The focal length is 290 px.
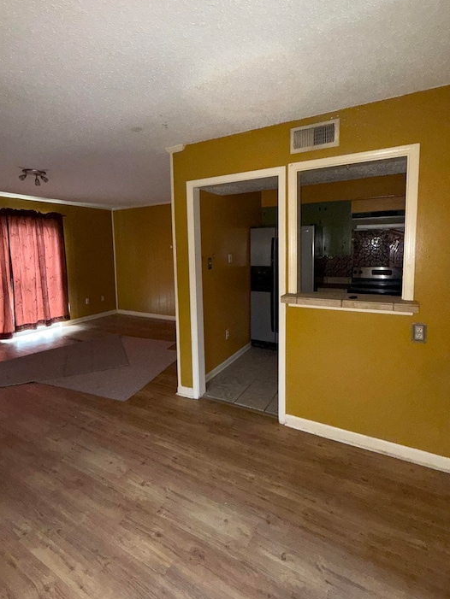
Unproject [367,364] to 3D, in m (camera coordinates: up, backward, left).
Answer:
(-0.46, -2.20, -1.02)

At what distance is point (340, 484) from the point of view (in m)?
1.98

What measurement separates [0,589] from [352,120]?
10.5ft

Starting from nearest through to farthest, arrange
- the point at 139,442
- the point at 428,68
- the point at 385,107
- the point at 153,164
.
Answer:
the point at 428,68 → the point at 385,107 → the point at 139,442 → the point at 153,164

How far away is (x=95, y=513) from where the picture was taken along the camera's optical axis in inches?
69.7

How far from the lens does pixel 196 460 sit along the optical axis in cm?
219

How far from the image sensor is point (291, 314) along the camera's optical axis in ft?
7.96

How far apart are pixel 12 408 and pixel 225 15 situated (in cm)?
352

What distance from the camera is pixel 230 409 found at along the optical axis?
2.83 meters

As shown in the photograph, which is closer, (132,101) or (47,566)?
(47,566)

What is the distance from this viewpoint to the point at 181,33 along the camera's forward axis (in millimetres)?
1200

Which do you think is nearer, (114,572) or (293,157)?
(114,572)

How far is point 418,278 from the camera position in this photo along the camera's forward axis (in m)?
1.97

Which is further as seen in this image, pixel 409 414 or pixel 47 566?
pixel 409 414

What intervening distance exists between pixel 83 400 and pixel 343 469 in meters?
2.43

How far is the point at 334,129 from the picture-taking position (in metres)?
2.01

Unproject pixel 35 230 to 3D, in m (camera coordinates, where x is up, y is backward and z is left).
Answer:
(1.27, -5.09, 3.41)

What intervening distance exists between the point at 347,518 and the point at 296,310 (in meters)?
1.30

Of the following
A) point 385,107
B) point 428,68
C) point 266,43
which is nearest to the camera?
point 266,43

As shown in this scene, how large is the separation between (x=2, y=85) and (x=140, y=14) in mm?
1029

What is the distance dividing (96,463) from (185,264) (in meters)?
1.73

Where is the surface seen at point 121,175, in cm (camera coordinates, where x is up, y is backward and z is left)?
(162, -365, 134)

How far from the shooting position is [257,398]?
300cm
